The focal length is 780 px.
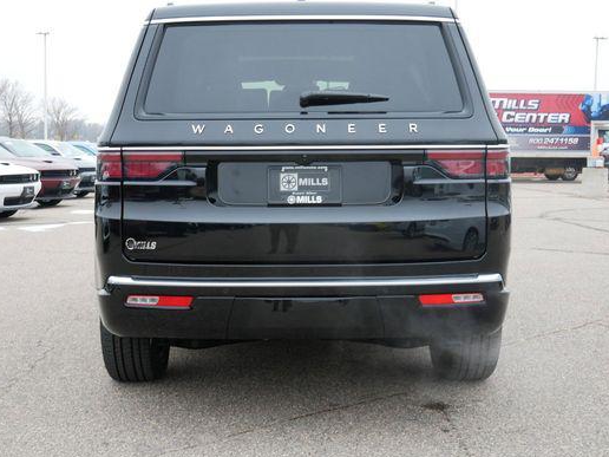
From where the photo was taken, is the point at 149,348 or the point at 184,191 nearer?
the point at 184,191

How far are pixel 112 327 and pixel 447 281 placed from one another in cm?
149

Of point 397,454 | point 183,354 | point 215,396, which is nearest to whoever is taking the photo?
point 397,454

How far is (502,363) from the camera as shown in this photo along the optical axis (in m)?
4.67

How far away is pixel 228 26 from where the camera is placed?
3563 mm

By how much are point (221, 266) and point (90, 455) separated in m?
0.95

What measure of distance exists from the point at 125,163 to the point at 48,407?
1332 mm

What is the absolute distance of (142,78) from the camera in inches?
137

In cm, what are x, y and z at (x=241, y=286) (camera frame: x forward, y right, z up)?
(331, -27, -24)

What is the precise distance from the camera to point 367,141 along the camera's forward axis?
3.32 metres

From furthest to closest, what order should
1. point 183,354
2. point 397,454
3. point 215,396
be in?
point 183,354 > point 215,396 > point 397,454

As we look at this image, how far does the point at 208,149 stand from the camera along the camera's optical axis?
3.32m

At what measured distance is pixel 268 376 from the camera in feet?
14.3

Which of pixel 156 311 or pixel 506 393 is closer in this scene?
pixel 156 311

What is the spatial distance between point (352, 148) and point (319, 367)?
1680 millimetres

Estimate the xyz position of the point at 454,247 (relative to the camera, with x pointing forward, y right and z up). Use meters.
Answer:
(3.37, 0.65, -0.08)

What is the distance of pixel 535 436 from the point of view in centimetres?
348

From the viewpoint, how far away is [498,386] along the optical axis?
4.21 meters

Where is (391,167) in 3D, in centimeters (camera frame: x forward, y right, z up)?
(336, 37, 26)

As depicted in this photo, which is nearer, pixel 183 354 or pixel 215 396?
pixel 215 396

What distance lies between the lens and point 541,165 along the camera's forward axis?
31966mm

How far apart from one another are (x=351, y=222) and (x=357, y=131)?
39 centimetres

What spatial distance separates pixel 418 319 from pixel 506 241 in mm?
537
